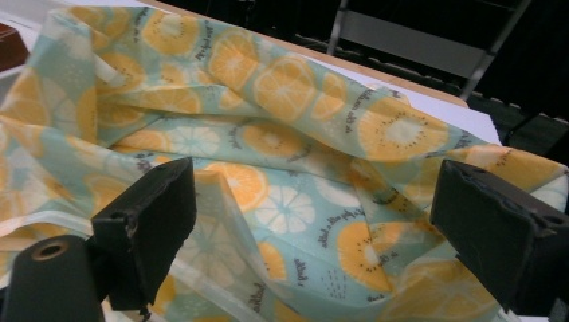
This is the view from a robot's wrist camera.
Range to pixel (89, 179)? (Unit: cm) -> 13.5 cm
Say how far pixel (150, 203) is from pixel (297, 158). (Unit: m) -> 0.167 m
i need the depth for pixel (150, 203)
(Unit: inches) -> 2.7 in
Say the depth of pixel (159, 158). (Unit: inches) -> 8.5 in
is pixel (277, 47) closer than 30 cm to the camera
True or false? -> True
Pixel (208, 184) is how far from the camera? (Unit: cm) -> 11.2 cm
